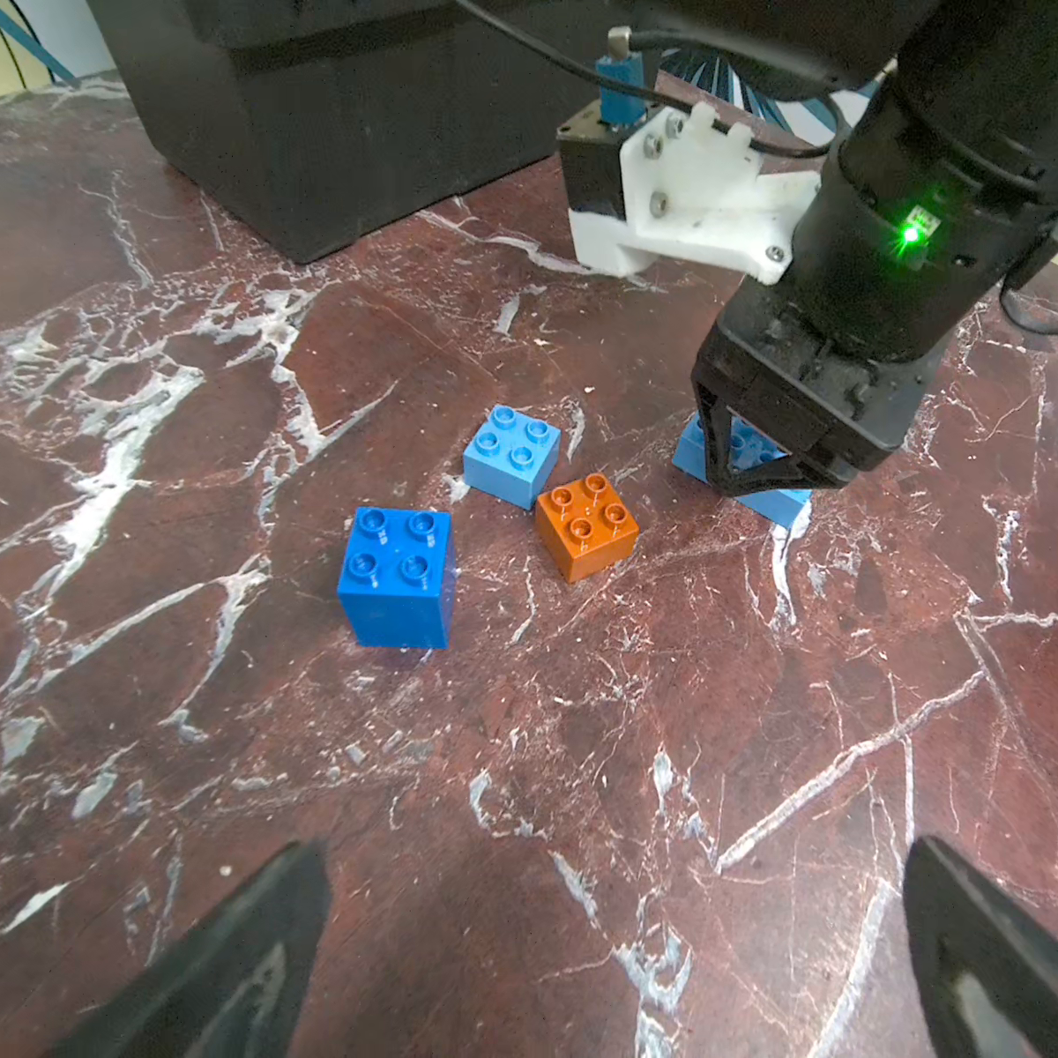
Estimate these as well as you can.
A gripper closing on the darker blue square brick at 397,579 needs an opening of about thirty-three millimetres.
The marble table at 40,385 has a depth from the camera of two hundred fifty-seven millimetres.
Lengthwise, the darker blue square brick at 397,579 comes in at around forty-seven millimetres.
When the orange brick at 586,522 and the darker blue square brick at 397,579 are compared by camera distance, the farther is the orange brick.
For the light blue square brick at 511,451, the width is thirty-six millimetres.
